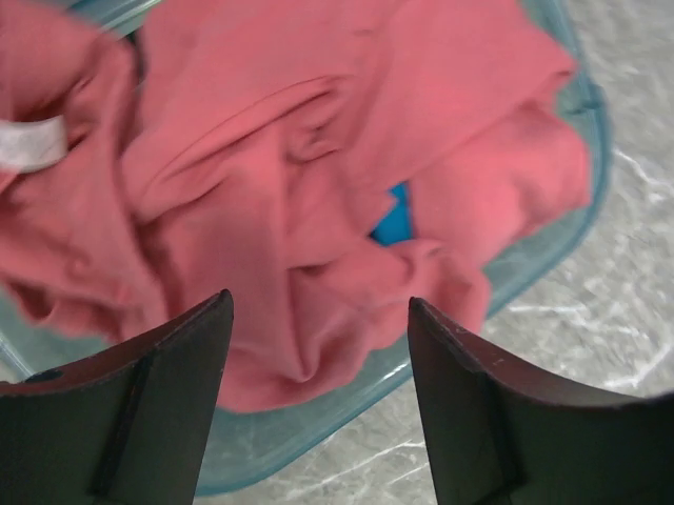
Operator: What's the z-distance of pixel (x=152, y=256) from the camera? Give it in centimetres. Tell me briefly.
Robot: From the viewpoint of this photo, pixel (x=152, y=256) is 18.7 centimetres away.
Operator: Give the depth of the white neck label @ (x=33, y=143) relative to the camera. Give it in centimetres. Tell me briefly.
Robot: The camera sees the white neck label @ (x=33, y=143) at a depth of 17.9 centimetres.
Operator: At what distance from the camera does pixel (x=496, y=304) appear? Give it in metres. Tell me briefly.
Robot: Seen from the camera, pixel (x=496, y=304) lies at a depth of 0.358 metres.
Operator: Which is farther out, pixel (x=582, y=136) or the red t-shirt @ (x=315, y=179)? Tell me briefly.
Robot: Ranking pixel (x=582, y=136) and the red t-shirt @ (x=315, y=179) by depth, the farther comes out as pixel (x=582, y=136).
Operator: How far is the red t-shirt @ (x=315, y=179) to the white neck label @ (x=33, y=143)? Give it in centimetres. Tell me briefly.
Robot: The Euclidean distance from the red t-shirt @ (x=315, y=179) to the white neck label @ (x=33, y=143) measures 12.5 centimetres.
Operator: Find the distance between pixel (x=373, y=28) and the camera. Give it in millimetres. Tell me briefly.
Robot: Pixel (x=373, y=28) has a depth from the camera of 197 millimetres.
